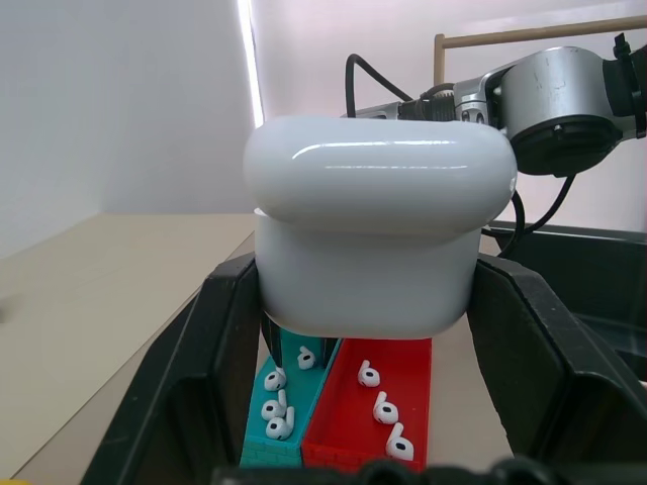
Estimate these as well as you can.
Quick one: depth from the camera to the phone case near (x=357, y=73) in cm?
I'd need a view that shows the phone case, and this one doesn't.
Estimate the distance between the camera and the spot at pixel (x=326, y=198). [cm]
The spot at pixel (x=326, y=198) appears at a camera distance of 7.2 cm.
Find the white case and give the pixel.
(x=379, y=232)
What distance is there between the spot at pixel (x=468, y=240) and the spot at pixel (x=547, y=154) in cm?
The estimated distance from the spot at pixel (x=547, y=154) to the spot at pixel (x=468, y=240) is 21.3 cm.
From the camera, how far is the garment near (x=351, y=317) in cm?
I can't spot any garment.
